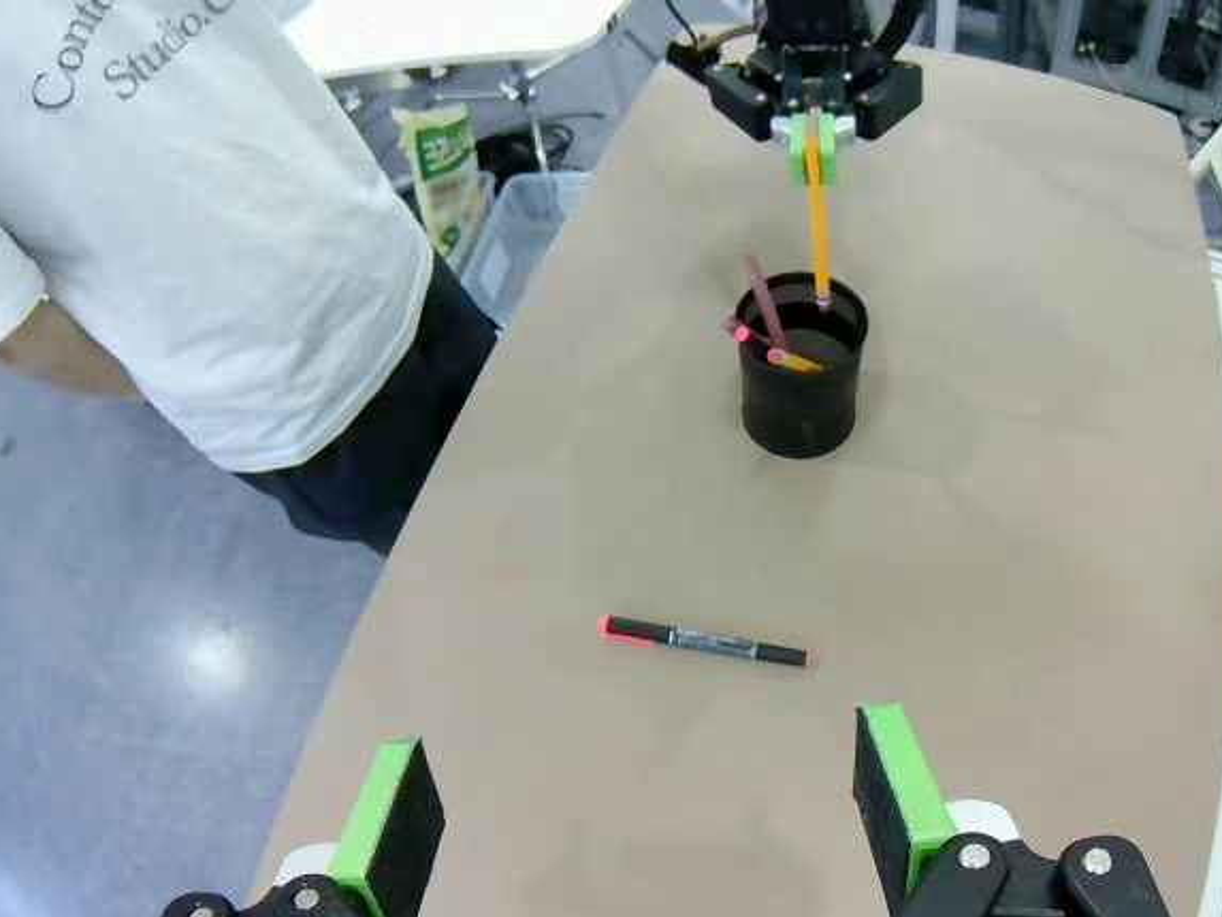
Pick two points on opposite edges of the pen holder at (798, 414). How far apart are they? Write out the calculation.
Real size ≈ 12.3 cm
Edge pixels: (786, 455), (811, 275)
Size in the image = √((811 - 786)² + (455 - 275)²) = 182 px
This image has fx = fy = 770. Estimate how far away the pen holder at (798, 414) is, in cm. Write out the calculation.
Depth = focal length × real size / size in the image = 770 × 12.3 / 182 = 52.0 cm
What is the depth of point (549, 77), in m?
2.391
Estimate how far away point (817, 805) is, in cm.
43.0
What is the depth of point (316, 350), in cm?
70.7
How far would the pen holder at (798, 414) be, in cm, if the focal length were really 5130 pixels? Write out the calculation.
Depth = focal length × real size / size in the image = 5130 × 12.3 / 182 = 346.7 cm
